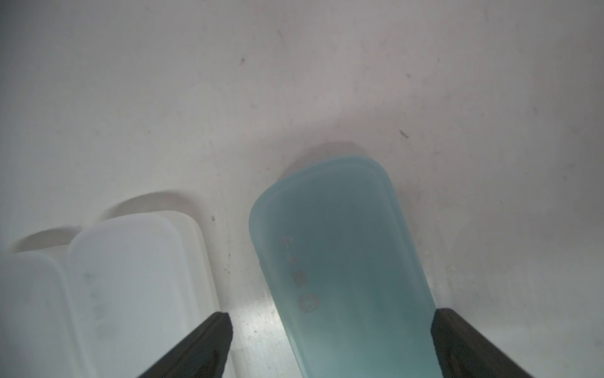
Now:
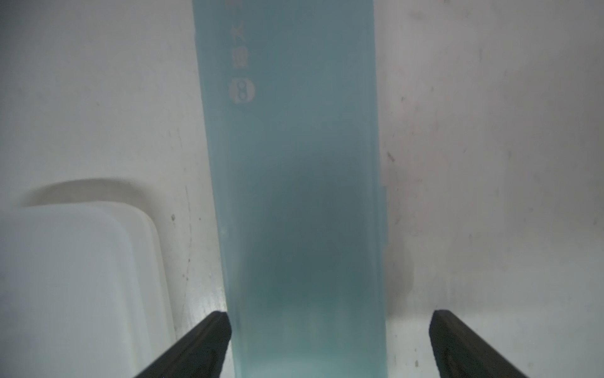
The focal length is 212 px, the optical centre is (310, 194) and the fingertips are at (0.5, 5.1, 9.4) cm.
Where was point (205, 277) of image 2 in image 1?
[244, 269]
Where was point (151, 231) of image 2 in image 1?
[196, 232]
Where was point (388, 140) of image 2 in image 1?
[399, 118]
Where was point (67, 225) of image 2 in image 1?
[134, 232]
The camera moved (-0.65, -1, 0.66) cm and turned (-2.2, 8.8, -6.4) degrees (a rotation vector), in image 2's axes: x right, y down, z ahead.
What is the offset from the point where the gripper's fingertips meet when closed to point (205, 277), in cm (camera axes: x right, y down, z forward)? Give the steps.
In image 1: (244, 269)
Lens distortion: small
With the camera's turn undone = (244, 269) rotated by (2.2, -8.8, 6.4) degrees = (199, 254)
Shift in y = 254 - 277 = -23 px
Pixels from centre = 254 - 194 = 60 px
Depth = (focal length * move down - pixels from centre * move ahead) / shift = (212 * (-1) - 60 * 0.66) / (-23) = (-212 - 39.6) / (-23) = -251.6 / (-23) = 10.9 cm
Right of the camera ≈ -5.5 cm
Down from the camera ≈ 4.0 cm
From the fingertips = (right, down, depth) - fingertips = (-5.5, 4.0, 10.9) - (0.5, 5.1, 9.4) = (-6.0, -1.1, 1.5) cm
Between the fingers? no
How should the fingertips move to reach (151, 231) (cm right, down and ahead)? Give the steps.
In image 1: (196, 232)
Lens distortion: small
With the camera's turn undone = (196, 232) rotated by (2.2, -8.8, 6.4) degrees = (147, 211)
Shift in y = 211 - 231 = -20 px
Pixels from centre = 211 - 194 = 17 px
Depth = (focal length * move down - pixels from centre * move ahead) / shift = (212 * (-1) - 17 * 0.66) / (-20) = (-212 - 11.22) / (-20) = -223.22 / (-20) = 11.2 cm
Right of the camera = (x - centre x) * depth / focal length = (151 - 310) * 11.2 / 212 = -8.4 cm
Down from the camera = (y - centre y) * depth / focal length = (231 - 194) * 11.2 / 212 = 2.0 cm
From the fingertips = (right, down, depth) - fingertips = (-8.4, 2.0, 11.2) - (0.5, 5.1, 9.4) = (-8.9, -3.1, 1.8) cm
Between the fingers? no
